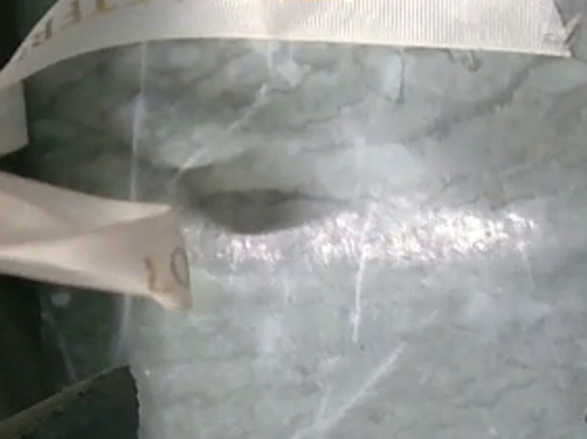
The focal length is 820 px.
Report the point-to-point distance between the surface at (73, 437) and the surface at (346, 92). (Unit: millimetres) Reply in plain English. My estimate is 123 mm.
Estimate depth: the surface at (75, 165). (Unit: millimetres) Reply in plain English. 263 mm.
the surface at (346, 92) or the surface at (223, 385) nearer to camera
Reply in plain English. The surface at (346, 92) is closer.
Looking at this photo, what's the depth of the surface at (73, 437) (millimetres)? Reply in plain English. It's about 121 mm away.
